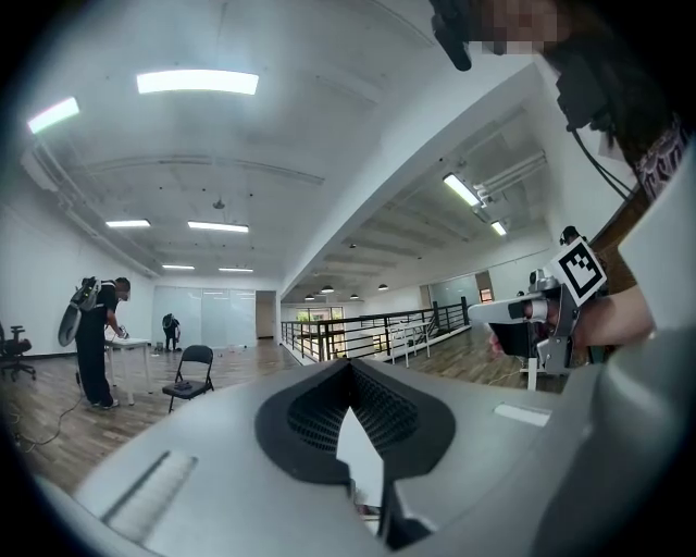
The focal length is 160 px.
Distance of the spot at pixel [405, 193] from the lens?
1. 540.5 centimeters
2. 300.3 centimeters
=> 2
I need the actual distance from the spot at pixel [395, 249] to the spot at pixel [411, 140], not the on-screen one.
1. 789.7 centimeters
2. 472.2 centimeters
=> 2
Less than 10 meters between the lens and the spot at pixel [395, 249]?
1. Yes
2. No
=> 1
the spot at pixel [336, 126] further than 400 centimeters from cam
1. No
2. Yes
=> 1
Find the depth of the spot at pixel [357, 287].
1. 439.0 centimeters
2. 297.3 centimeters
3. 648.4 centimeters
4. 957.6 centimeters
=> 3
